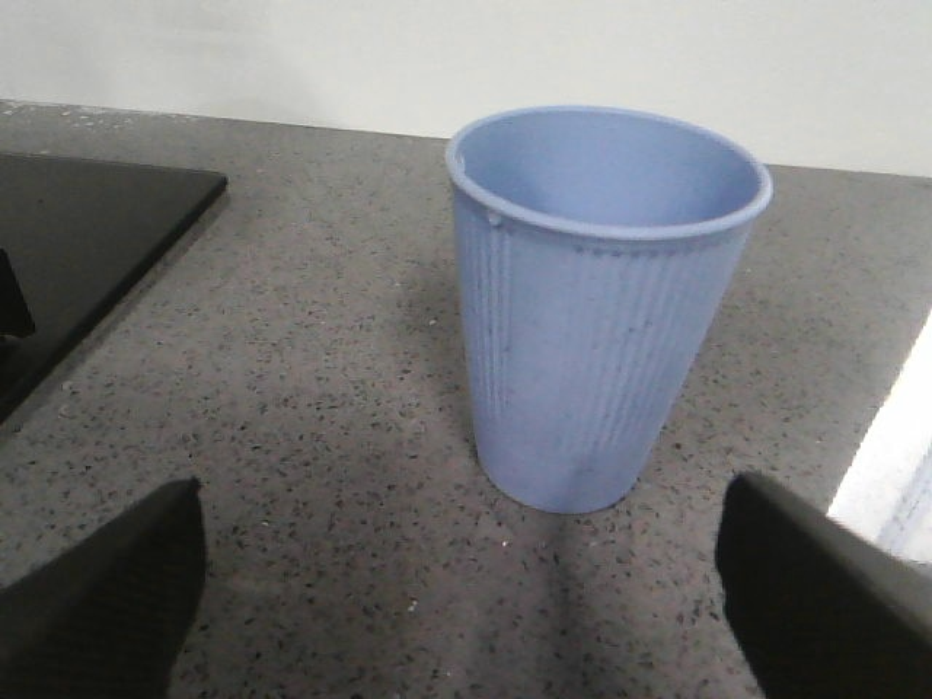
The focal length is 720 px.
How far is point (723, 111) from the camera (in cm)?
44.5
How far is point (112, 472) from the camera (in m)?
0.231
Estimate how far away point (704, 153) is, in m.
0.189
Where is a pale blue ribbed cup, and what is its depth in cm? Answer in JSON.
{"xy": [619, 291], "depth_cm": 15.7}
